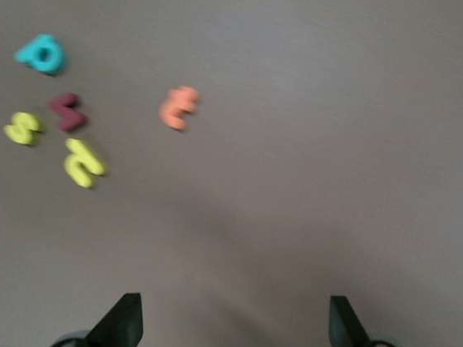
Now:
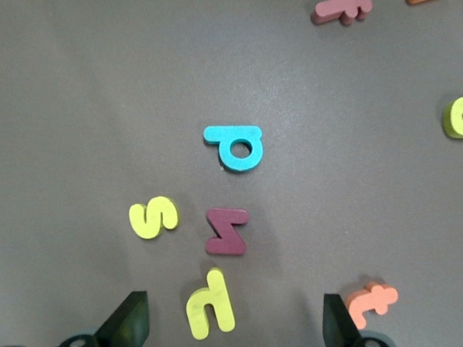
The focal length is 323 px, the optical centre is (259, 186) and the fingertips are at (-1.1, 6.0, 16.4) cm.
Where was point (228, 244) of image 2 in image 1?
[70, 119]
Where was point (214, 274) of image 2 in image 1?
[71, 142]
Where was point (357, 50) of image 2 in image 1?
out of view
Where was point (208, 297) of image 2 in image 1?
[76, 159]
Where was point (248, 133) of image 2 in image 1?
[42, 42]
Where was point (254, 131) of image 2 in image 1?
[44, 37]
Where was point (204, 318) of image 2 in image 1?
[81, 172]
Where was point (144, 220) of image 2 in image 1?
[19, 132]
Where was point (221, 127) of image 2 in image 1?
[23, 48]
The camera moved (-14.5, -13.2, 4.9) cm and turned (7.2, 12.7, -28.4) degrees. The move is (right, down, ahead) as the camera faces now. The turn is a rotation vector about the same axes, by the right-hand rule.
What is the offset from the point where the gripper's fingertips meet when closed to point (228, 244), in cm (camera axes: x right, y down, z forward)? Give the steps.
Match in image 1: (70, 119)
Lens distortion: small
Without the rotation = (70, 119) rotated by (-7.2, -12.7, 28.4) degrees = (26, 43)
Disparity in x = 26 - 228 = -202 px
Pixels from centre = 26 - 259 = -233 px
Depth = (focal length · move right - pixels from centre · move ahead) / disparity = (323 · (-14.5) - (-233) · 4.9) / (-202) = (-4683.5 - (-1141.7)) / (-202) = -3541.8 / (-202) = 17.5 cm
Right of the camera = (x - centre x) · depth / focal length = (228 - 259) · 17.5 / 323 = -1.7 cm
Down from the camera = (y - centre y) · depth / focal length = (244 - 186) · 17.5 / 323 = 3.1 cm
From the fingertips = (right, down, depth) - fingertips = (-1.7, 3.1, 17.5) - (-1.1, 6.0, 16.4) = (-0.6, -2.9, 1.1) cm
Would the fingertips close on that exact spot? no
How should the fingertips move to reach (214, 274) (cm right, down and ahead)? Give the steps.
Match in image 1: (71, 142)
Lens distortion: small
Without the rotation = (71, 142) rotated by (-7.2, -12.7, 28.4) degrees = (13, 64)
Disparity in y = 64 - 274 = -210 px
Pixels from centre = 64 - 186 = -122 px
Depth = (focal length · move down - pixels from centre · move ahead) / disparity = (323 · (-13.2) - (-122) · 4.9) / (-210) = (-4263.6 - (-597.8)) / (-210) = -3665.8 / (-210) = 17.5 cm
Right of the camera = (x - centre x) · depth / focal length = (214 - 259) · 17.5 / 323 = -2.4 cm
Down from the camera = (y - centre y) · depth / focal length = (274 - 186) · 17.5 / 323 = 4.8 cm
From the fingertips = (right, down, depth) - fingertips = (-2.4, 4.8, 17.5) - (-1.1, 6.0, 16.4) = (-1.3, -1.2, 1.1) cm
Would the fingertips close on that exact spot? maybe
